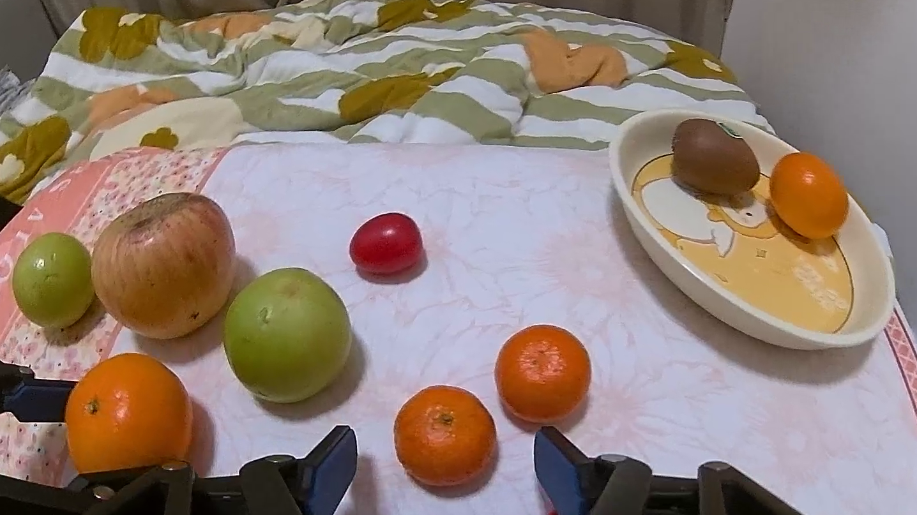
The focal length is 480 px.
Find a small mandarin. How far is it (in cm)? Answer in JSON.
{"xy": [446, 435], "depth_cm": 15.6}
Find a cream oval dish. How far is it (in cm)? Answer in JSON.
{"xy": [749, 314], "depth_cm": 17.6}
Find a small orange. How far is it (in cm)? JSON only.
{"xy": [810, 194], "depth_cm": 22.0}
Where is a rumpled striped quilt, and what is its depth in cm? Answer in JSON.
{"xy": [340, 71], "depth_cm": 73.7}
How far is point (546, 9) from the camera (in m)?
1.01
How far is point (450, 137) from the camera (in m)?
0.56
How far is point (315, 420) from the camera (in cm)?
18.8
